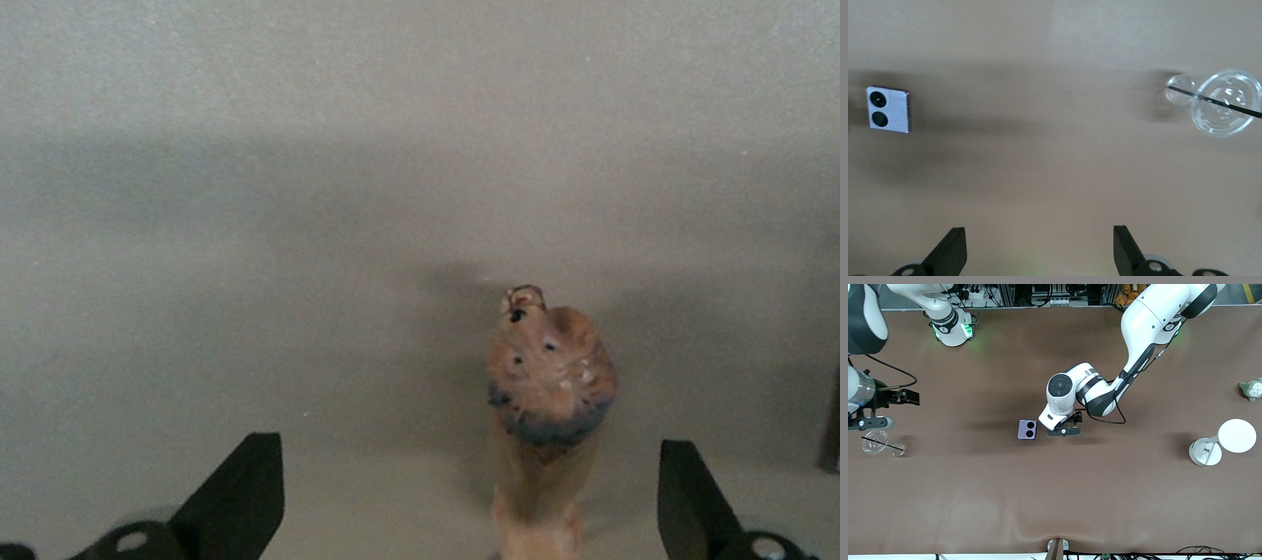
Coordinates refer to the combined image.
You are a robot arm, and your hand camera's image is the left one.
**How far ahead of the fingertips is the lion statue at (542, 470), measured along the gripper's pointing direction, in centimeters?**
0.6

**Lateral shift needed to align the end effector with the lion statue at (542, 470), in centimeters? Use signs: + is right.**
+1.8

